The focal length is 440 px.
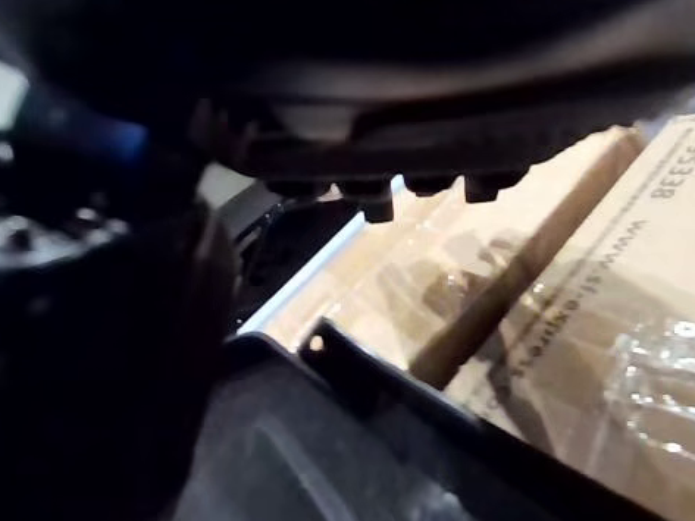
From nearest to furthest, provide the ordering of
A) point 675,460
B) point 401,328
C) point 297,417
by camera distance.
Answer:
point 675,460
point 297,417
point 401,328

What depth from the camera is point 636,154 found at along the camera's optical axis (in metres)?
0.203

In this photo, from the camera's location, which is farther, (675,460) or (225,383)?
(225,383)

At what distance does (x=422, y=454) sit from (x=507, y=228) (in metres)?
0.119

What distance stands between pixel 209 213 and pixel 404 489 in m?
0.100

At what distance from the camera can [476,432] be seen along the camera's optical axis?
0.405ft

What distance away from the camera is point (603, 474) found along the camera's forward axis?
0.115 metres

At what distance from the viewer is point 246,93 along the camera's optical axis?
0.055 metres

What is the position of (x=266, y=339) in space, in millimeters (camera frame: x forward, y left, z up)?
(200, 36, -37)

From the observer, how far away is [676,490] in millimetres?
104

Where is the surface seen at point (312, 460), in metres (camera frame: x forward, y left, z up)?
(0.136, 0.011, -0.063)

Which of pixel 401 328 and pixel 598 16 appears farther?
pixel 401 328

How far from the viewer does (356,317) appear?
0.221m

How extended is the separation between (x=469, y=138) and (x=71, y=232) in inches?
2.15

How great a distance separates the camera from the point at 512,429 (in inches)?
5.49

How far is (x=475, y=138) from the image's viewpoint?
0.216 ft

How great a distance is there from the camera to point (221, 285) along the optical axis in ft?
0.216

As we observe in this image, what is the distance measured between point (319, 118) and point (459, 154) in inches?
0.90

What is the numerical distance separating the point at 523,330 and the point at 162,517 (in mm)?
137

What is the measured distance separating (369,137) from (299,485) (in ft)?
0.367

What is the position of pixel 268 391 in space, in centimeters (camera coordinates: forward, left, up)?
(16.2, 2.9, -4.8)

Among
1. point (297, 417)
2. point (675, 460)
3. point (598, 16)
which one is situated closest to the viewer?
point (598, 16)
